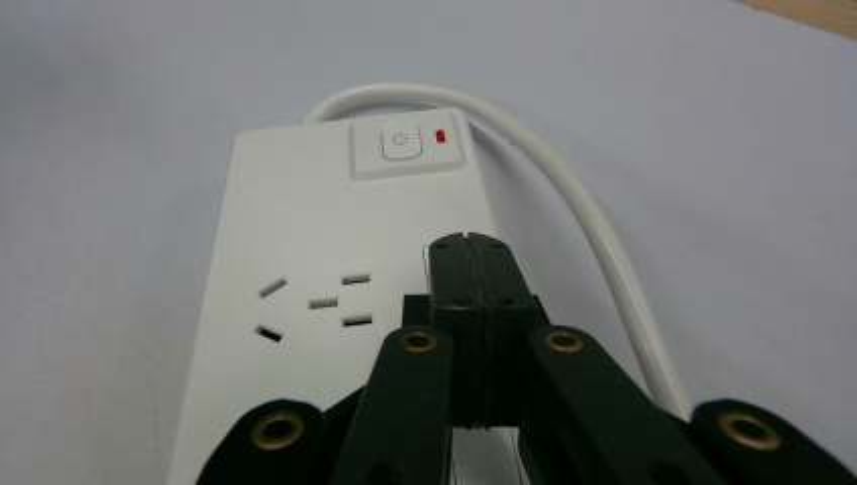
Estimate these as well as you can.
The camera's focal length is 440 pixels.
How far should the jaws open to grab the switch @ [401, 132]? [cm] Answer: 1.2 centimetres
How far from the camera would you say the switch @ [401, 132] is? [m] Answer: 0.152 metres
